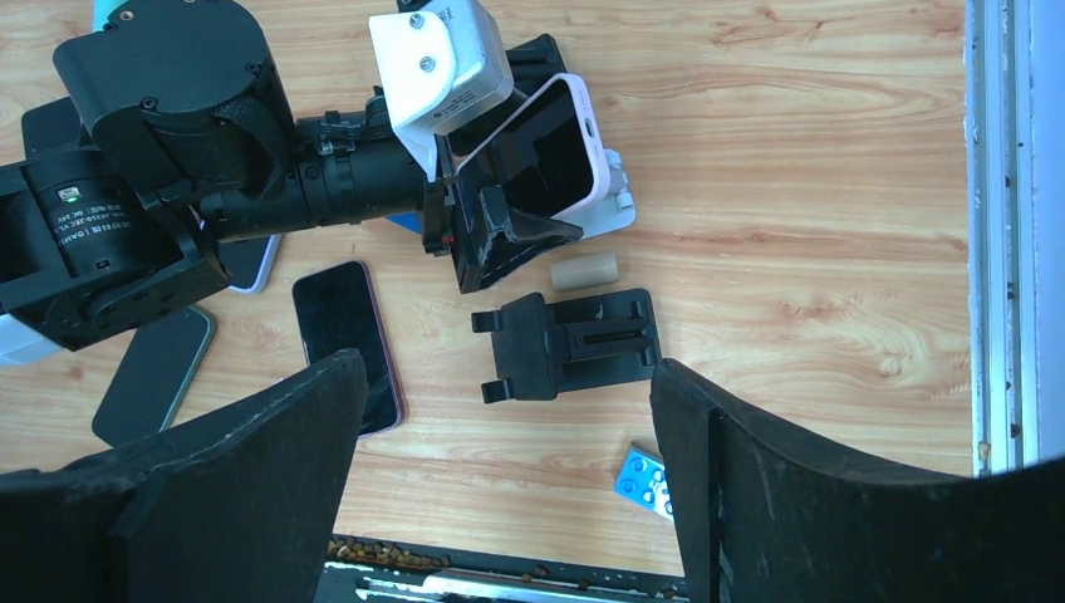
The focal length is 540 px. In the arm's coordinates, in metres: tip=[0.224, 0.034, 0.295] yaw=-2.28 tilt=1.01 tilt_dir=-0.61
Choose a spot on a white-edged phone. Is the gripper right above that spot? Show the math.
White-edged phone: at (541, 156)
Spot straight below the gripper: (569, 365)
Error right in the image ≈ -0.010 m
Error up in the image ≈ 0.121 m
Image right, in the arm's axes = (cos(yaw), sin(yaw)) = (cos(-2.28), sin(-2.28)) = (-0.651, -0.759)
Image up, in the arm's axes = (-sin(yaw), cos(yaw)) = (0.759, -0.651)
Move = error right * image right + error up * image up = -0.010 * (-0.651, -0.759) + 0.121 * (0.759, -0.651) = (0.098, -0.071) m
Target = tip + move = (0.224, 0.034) + (0.098, -0.071) = (0.322, -0.037) m
Length of the move = sqrt(0.098^2 + (-0.071)^2) = 0.121 m
Lined up (within 0.02 m)? 0.121 >= 0.02, so no
